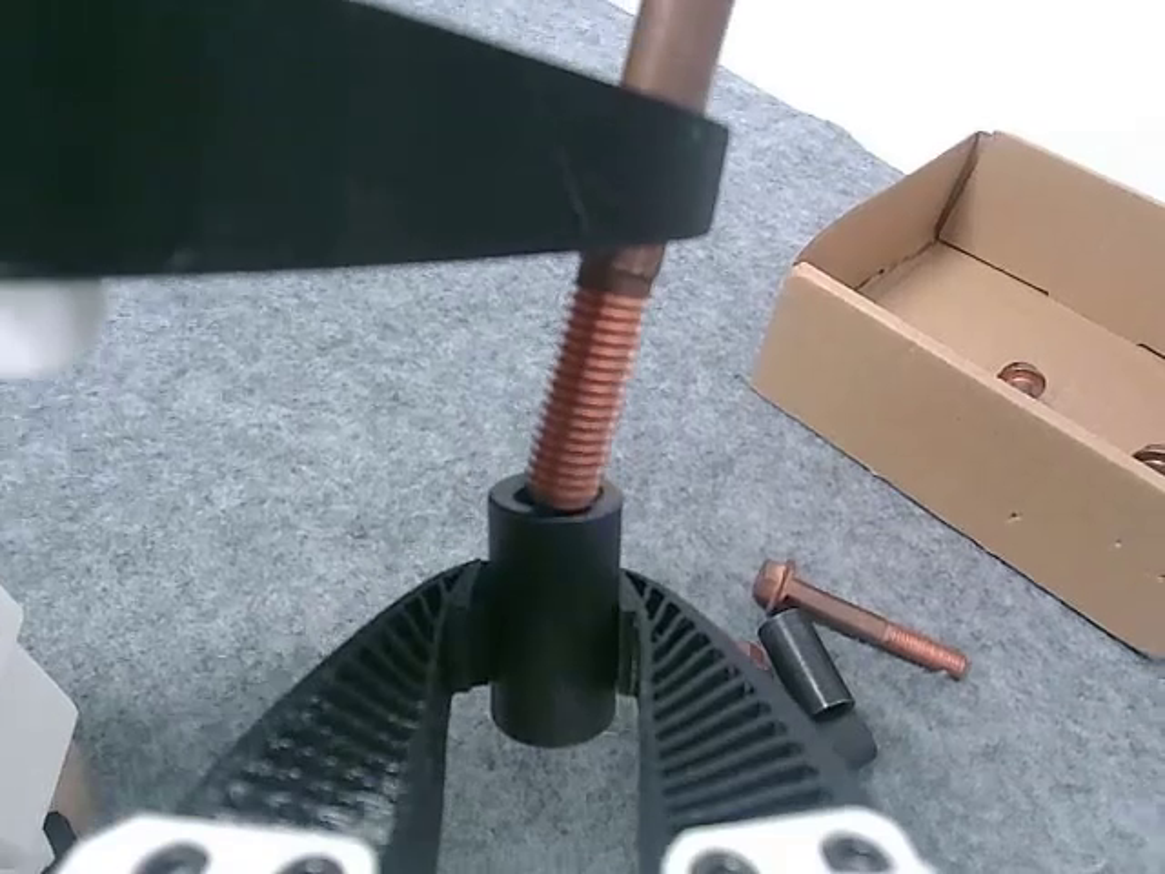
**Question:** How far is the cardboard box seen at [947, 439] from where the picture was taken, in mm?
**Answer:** About 308 millimeters

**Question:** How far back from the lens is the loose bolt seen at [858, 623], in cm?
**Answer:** About 28.3 centimeters

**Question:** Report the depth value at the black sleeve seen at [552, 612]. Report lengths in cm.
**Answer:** About 11.6 centimeters

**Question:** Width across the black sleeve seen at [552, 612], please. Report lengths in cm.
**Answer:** About 2.2 centimeters

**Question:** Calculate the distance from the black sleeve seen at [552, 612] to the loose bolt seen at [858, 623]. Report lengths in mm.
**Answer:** About 196 millimeters

